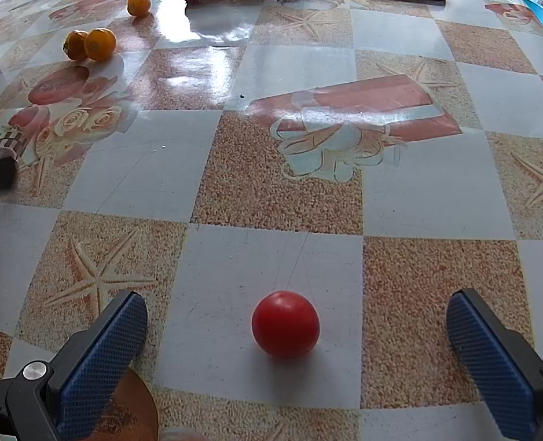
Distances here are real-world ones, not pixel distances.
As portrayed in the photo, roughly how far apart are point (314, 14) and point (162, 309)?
216 mm

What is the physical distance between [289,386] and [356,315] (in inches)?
1.27

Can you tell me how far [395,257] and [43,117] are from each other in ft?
0.690

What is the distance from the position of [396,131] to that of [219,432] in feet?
0.470

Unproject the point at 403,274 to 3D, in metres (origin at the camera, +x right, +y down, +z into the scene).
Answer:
(0.046, 0.019, 0.119)

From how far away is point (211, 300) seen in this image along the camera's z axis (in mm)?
119

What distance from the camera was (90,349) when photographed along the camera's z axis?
0.079m

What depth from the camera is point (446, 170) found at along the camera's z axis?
5.56 inches

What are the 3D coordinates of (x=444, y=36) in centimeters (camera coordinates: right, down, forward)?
(11.9, -12.7, 20.2)

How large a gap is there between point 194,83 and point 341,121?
8.4cm

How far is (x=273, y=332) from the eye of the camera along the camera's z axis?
0.320 feet

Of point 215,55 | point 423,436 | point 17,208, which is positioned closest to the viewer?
point 423,436

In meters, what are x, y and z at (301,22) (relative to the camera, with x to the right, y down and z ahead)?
(0.019, -0.133, 0.214)

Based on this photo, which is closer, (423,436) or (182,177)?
(423,436)

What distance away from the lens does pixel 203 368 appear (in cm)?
10.7

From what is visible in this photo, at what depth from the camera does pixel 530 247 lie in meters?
0.118

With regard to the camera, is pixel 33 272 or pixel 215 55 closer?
pixel 33 272

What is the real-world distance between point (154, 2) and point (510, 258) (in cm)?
31.6

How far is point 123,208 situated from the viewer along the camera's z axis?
14.2 cm

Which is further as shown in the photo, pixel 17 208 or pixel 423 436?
pixel 17 208

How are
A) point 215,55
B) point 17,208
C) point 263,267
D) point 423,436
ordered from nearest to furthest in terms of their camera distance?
point 423,436 → point 263,267 → point 17,208 → point 215,55

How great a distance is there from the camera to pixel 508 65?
183 mm

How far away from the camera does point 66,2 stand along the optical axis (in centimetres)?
29.8
